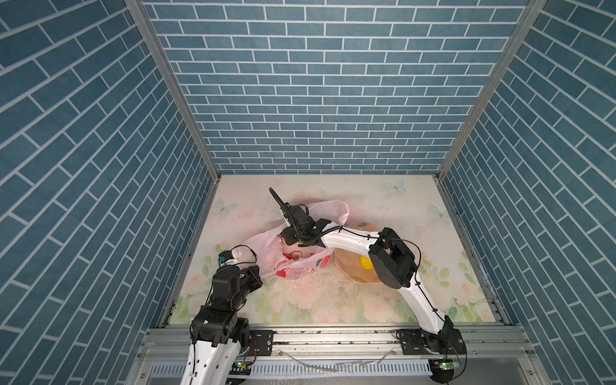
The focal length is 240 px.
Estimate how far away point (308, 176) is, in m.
1.26
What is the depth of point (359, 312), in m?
0.82
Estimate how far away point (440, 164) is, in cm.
123.3
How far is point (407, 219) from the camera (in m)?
1.07
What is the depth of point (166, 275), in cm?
87.3
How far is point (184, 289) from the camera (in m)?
0.87
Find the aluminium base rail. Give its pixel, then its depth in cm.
(165, 343), 76.3 cm
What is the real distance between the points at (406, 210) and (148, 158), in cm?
104.1
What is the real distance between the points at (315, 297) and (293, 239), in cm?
22.3
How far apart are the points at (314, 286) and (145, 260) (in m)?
0.57
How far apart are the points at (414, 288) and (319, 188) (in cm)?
68.7
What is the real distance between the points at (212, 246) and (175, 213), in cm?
19.5
